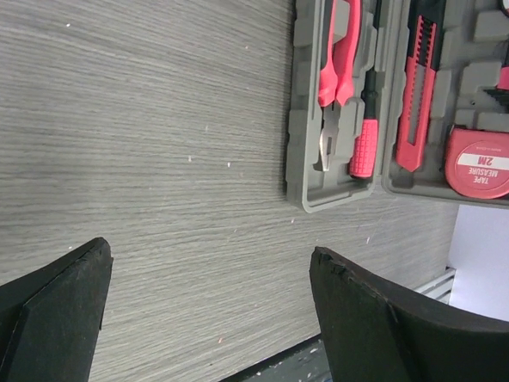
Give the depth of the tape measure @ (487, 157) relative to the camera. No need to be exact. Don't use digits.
three hundred nine millimetres
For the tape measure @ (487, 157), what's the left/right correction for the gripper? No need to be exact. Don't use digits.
two hundred thirty millimetres to the right
